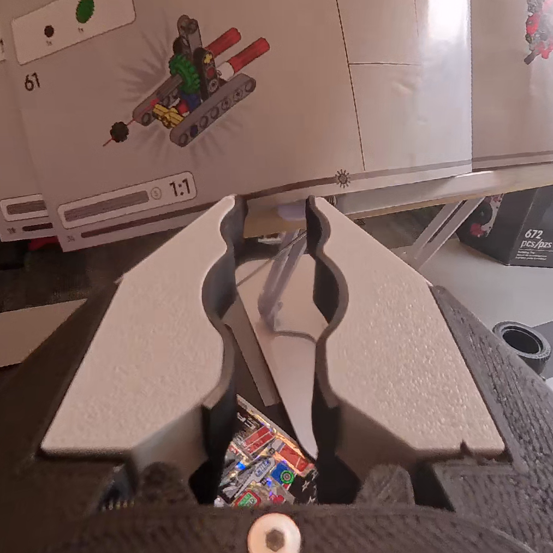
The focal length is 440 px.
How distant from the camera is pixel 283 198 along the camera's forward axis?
0.161 metres

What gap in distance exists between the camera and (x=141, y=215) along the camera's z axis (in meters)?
0.169

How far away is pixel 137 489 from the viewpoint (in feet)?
0.217

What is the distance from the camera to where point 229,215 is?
121 millimetres

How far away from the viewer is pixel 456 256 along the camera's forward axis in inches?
19.32

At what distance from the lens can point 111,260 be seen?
5.482 ft

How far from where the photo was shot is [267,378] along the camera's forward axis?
330mm

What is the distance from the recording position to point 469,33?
7.41 inches

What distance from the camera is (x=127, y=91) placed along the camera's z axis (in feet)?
0.519
